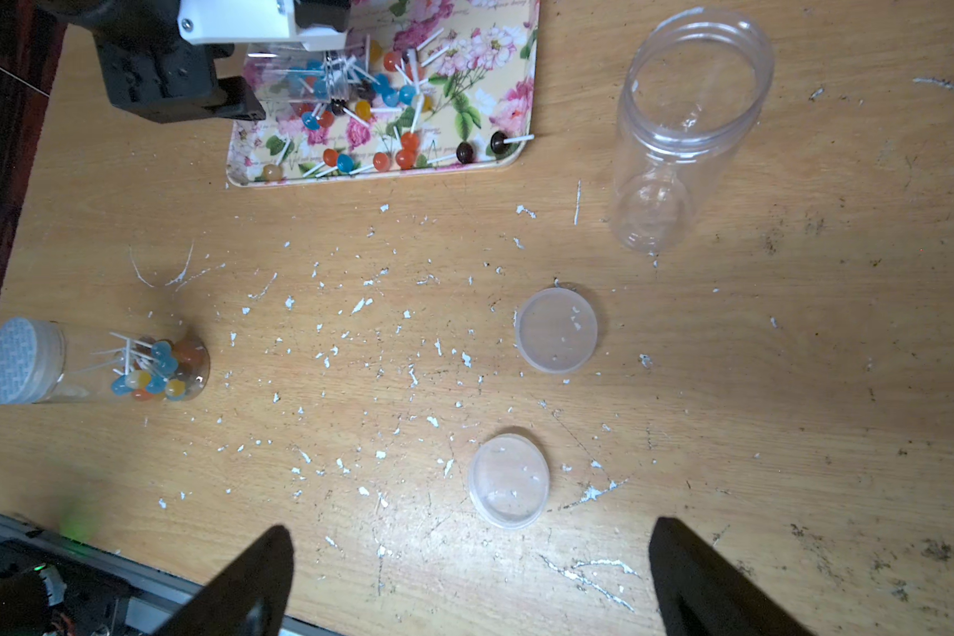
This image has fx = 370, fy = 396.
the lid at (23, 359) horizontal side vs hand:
Left.
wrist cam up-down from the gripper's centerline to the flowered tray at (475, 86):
Up: 5 in.
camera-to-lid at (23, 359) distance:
10 in.
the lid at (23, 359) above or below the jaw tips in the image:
Above.
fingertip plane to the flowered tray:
12 in.
